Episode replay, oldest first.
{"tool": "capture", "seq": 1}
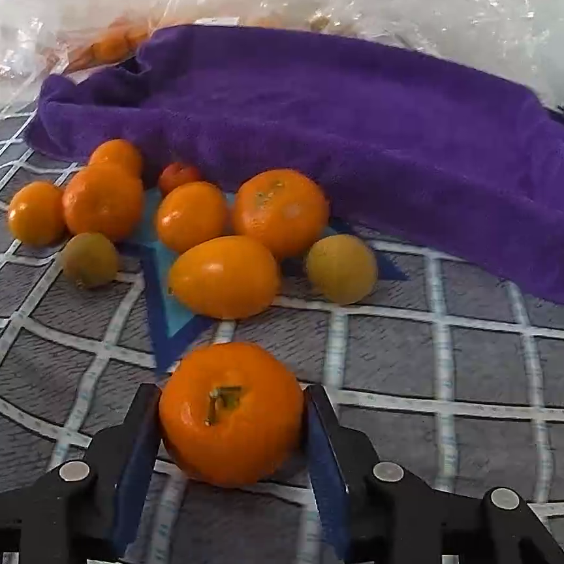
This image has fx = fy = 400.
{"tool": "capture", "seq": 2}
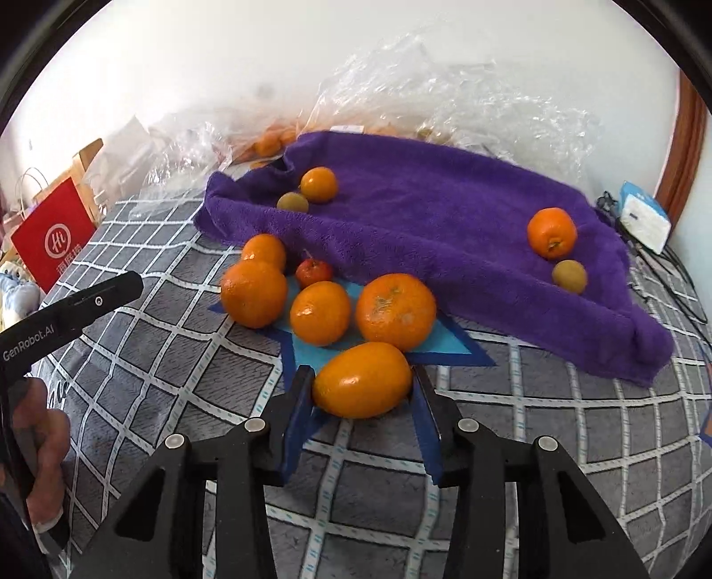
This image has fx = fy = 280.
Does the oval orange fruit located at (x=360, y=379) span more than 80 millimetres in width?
No
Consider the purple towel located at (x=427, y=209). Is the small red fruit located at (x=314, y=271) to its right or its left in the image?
Left
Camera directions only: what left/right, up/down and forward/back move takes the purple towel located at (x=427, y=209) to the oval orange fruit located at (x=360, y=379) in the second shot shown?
58 millimetres left / 110 millimetres down / 127 millimetres back
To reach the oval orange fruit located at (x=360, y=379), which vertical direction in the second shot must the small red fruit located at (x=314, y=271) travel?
Down
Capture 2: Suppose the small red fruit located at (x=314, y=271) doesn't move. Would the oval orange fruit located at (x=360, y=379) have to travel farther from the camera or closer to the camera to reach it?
Farther
